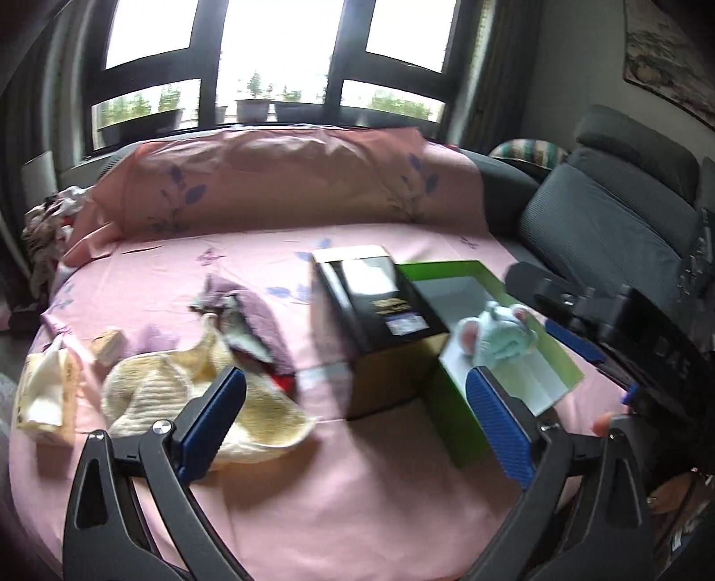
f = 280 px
Report the depth value at pixel (371, 285). Round it. Answer in a sentence.

The z-distance from the camera to pixel (371, 285) is 27 cm.

Find a cream knitted cloth. Give the pixel, then the depth in cm.

(155, 391), 21 cm

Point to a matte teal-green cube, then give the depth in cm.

I can't answer that: there isn't a matte teal-green cube in the photo.

whats closer to the camera pixel (300, 235) or pixel (291, 281)
Answer in a sentence.

Of pixel (300, 235) and pixel (291, 281), the shallower in depth is pixel (291, 281).

Find the pink bed sheet. Give the pixel, then the depth in cm.

(358, 492), 21 cm

